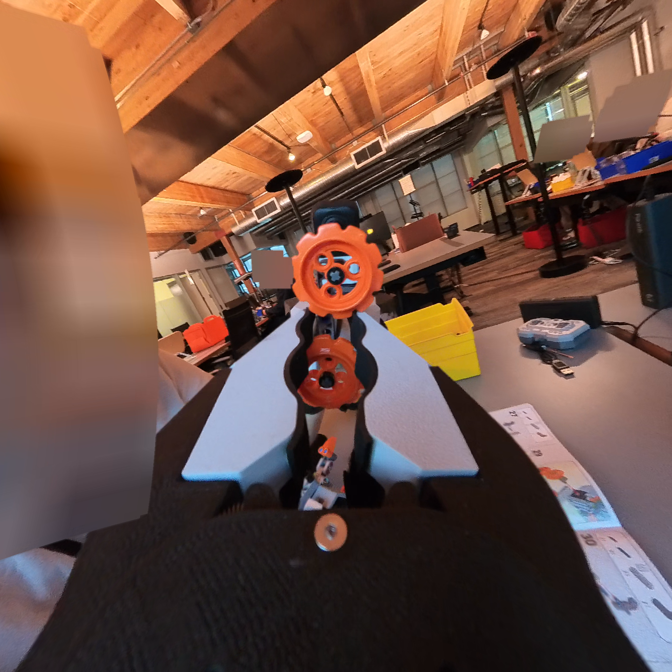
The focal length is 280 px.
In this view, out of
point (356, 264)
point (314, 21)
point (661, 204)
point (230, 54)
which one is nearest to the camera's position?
point (356, 264)

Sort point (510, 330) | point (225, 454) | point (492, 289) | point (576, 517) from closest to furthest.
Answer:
point (225, 454), point (576, 517), point (510, 330), point (492, 289)

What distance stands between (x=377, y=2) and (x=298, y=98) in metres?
2.690

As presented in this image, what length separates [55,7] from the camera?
6.790 feet

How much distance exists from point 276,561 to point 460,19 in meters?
5.660

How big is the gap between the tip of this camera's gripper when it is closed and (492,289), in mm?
3528

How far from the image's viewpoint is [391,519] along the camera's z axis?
52mm

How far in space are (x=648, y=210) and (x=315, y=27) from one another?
3018 millimetres

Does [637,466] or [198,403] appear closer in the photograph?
[198,403]

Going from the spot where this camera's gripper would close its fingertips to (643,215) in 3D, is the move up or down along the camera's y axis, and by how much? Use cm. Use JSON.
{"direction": "up", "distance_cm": 17.7}

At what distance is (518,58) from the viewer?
7.765ft

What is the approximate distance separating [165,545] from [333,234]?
0.104m

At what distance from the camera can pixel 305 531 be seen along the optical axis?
50mm

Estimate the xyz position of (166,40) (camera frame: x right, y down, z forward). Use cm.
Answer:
(-148.1, -258.2, 246.3)

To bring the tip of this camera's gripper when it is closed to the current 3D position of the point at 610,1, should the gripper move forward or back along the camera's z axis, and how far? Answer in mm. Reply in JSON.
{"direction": "forward", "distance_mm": 3875}

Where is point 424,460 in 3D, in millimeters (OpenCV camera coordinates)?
(21, 29, 66)

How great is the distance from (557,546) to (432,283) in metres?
1.801

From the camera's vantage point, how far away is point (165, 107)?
8.814 feet

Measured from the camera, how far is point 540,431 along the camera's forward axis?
0.350 meters

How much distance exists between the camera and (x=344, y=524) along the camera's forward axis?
0.052 meters

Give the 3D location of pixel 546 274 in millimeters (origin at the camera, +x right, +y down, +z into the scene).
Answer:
(2082, -607, 2788)

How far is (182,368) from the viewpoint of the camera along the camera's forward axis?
440 millimetres

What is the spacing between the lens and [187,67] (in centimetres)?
249.1

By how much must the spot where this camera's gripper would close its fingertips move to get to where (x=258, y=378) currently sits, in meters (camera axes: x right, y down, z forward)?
(-0.023, 0.027, -0.063)

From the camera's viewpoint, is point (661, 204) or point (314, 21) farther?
point (314, 21)

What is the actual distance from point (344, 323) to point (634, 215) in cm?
59.8

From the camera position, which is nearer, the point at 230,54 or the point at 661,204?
the point at 661,204
